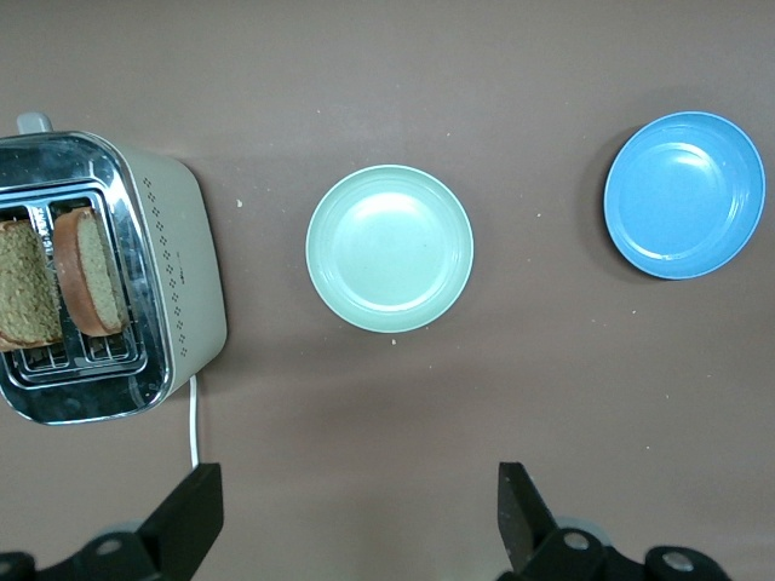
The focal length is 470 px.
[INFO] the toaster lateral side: Left
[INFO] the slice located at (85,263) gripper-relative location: Left by 224 mm / up by 70 mm / forward by 197 mm
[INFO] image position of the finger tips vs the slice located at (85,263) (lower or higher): Lower
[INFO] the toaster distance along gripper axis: 240 mm
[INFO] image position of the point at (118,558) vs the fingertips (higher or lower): Lower
